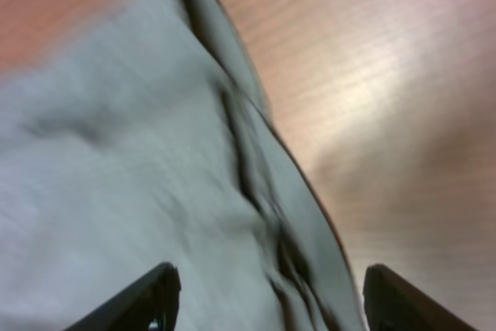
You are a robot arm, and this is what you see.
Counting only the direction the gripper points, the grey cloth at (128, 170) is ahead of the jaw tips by 14.2 cm.
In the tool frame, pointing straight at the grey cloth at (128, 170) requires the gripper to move down.
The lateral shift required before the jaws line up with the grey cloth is 10.7 cm to the left.
